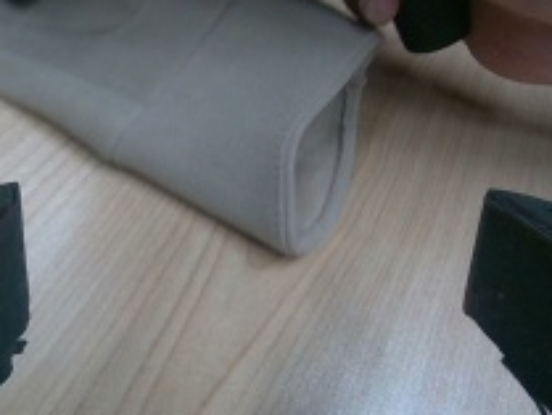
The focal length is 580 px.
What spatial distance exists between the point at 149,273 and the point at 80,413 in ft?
0.12

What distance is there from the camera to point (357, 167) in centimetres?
18.2

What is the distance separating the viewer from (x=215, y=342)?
0.13 meters

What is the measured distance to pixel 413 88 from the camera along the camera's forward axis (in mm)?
218

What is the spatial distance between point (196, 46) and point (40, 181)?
5.9cm

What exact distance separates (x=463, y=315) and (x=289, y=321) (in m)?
0.05

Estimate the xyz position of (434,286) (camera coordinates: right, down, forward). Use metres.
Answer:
(0.041, 0.021, 0.159)

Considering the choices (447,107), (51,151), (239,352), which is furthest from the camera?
(447,107)

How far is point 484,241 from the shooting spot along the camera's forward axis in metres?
0.10

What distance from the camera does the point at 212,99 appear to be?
0.16 metres

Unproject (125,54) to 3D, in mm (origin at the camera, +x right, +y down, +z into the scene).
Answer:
(-44, -45, 163)

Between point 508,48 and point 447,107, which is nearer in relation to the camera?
point 508,48

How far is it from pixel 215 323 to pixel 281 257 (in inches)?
1.08

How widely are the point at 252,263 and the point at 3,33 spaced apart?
4.09 inches

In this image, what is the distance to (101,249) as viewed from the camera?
0.453 ft

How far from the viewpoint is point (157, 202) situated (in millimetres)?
152

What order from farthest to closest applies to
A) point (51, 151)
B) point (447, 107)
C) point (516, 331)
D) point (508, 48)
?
point (447, 107) > point (508, 48) > point (51, 151) > point (516, 331)

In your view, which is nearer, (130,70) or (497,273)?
(497,273)

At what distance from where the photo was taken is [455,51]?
24.2cm

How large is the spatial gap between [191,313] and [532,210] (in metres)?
0.07

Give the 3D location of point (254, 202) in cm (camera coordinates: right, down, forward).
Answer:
(-0.6, -0.1, 14.9)

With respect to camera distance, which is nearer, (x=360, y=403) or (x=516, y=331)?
(x=516, y=331)

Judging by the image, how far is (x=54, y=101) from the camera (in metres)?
0.16
